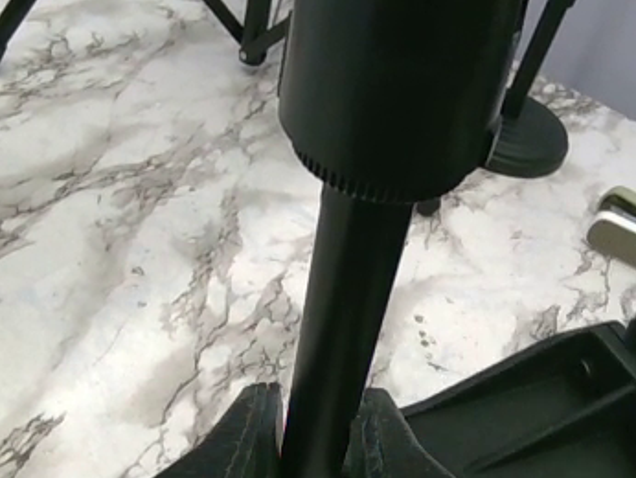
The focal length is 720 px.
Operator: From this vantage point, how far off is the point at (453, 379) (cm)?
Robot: ~40.1 centimetres
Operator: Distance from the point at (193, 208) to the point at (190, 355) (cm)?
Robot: ~11.8 centimetres
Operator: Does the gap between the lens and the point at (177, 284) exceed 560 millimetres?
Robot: no
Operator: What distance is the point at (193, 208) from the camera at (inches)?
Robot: ~18.3 inches
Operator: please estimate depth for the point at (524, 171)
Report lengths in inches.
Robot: ~22.2 inches
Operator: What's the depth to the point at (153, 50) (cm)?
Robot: ~59.3 centimetres
